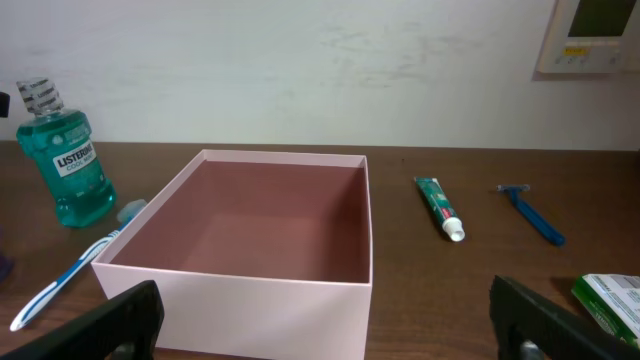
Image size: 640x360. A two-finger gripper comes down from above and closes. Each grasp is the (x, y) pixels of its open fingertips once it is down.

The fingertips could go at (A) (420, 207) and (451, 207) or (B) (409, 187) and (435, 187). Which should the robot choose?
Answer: A

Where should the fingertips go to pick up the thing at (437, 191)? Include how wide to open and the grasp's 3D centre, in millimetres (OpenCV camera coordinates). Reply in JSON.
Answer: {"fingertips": [[414, 216], [474, 227]], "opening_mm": 71, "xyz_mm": [158, 54, 404]}

